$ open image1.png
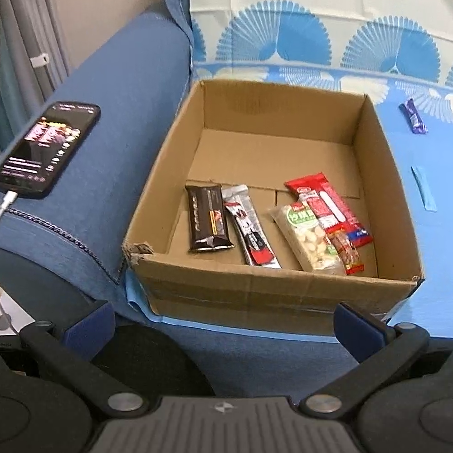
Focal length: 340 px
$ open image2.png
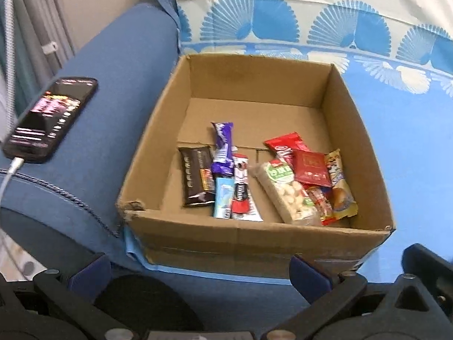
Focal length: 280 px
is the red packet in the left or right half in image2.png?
right
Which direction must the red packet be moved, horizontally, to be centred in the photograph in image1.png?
left
